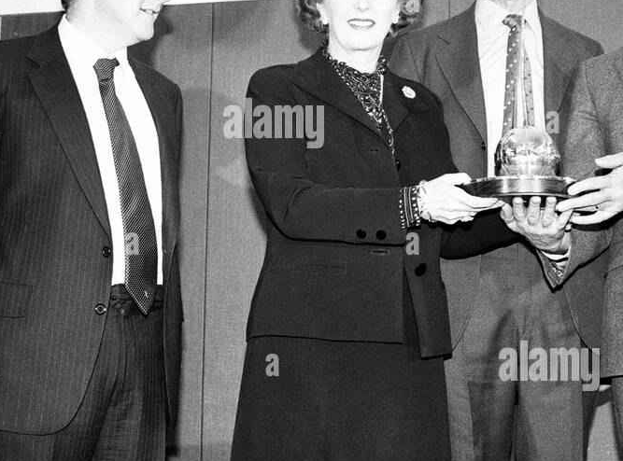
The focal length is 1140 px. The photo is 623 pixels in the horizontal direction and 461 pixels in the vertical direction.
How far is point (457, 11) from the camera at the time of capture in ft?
11.4

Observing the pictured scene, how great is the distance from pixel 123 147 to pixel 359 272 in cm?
61

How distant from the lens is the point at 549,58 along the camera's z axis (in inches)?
110

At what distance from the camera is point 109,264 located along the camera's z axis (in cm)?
244

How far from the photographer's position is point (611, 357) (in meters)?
2.51

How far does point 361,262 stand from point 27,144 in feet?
2.57

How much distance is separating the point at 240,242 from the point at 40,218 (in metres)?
1.20

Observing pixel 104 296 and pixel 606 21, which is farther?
pixel 606 21

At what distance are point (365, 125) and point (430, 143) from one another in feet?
0.55

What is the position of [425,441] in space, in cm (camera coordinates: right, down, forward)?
(24, 45, 245)

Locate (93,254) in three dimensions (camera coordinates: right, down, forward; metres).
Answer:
(-0.47, 0.05, 2.44)

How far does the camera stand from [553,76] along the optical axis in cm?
277

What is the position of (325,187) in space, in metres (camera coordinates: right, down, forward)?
(0.03, -0.10, 2.48)

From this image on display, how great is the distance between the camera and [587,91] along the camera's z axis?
2679 millimetres

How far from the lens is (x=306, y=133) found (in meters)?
2.55

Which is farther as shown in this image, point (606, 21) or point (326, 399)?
point (606, 21)

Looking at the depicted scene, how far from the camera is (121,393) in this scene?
2419 millimetres

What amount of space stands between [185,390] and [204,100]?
0.93 meters

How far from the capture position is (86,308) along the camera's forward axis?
240 cm

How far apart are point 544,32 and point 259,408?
1183mm
